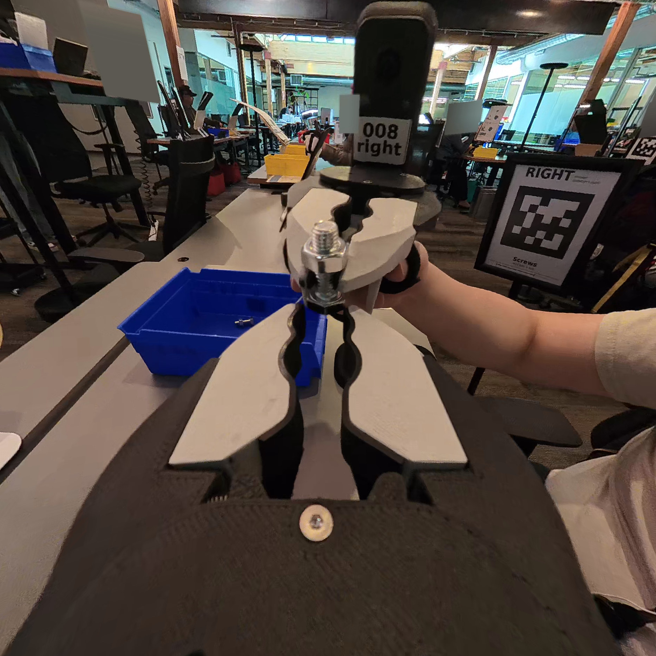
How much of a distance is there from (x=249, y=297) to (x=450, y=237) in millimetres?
3331

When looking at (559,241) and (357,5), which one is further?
(357,5)

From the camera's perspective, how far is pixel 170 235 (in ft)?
3.557

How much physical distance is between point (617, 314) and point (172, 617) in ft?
1.443

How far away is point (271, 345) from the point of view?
0.099 m

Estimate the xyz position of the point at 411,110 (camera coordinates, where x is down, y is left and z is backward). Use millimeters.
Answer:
(-139, -53, -179)

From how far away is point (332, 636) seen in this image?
0.039 m

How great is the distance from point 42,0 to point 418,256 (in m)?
7.556

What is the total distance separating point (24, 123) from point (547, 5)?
697.8 cm

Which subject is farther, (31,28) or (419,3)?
(31,28)

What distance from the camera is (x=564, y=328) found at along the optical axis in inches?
13.08

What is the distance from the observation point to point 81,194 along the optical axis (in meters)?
2.195

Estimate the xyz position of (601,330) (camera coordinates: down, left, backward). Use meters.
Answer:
(0.002, -0.297, -0.310)

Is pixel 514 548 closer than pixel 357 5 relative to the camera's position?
Yes

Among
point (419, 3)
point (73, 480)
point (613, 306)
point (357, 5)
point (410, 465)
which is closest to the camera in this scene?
point (410, 465)

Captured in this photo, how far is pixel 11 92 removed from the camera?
1817mm

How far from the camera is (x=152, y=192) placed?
421.1cm

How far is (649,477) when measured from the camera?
303 millimetres

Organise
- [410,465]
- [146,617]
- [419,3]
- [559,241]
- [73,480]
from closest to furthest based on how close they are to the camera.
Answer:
[146,617], [410,465], [419,3], [73,480], [559,241]

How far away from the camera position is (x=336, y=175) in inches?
7.48

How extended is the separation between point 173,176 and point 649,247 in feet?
6.454

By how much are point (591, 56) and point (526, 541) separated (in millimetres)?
8033

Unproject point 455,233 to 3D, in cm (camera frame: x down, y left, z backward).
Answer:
(-115.9, -155.3, -344.7)
